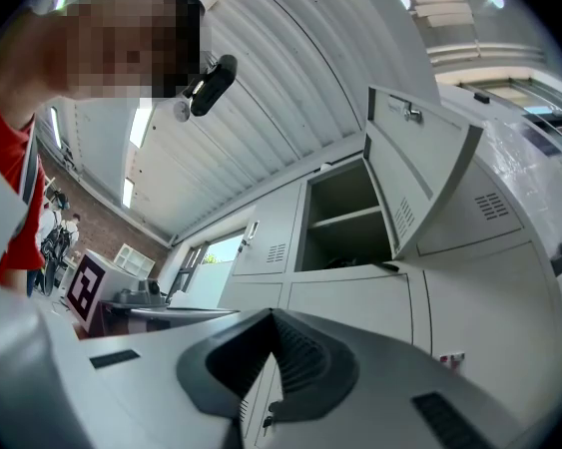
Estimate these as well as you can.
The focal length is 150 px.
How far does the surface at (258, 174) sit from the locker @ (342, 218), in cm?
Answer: Close to 169.2 cm.
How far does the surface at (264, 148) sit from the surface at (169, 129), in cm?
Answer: Close to 131.2 cm.
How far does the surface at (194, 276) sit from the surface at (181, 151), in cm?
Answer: Close to 228.1 cm.
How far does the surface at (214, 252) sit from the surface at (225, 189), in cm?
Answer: Close to 132.6 cm.
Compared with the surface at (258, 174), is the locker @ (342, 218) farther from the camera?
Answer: No.
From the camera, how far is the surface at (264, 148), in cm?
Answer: About 164.4 cm.
